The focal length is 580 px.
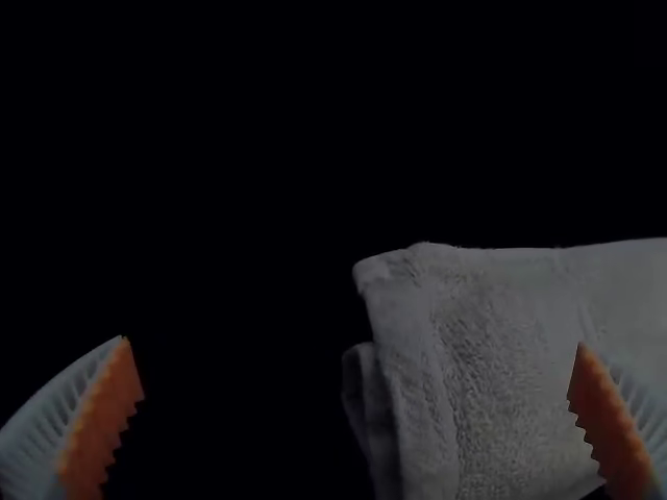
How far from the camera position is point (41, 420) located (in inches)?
3.31

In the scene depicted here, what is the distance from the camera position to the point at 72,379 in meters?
0.096

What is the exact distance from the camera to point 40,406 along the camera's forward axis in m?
0.087

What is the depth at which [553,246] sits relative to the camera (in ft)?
0.753

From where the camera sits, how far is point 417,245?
0.192 m

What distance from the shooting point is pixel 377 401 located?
15.5 centimetres

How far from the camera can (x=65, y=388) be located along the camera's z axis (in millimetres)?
94
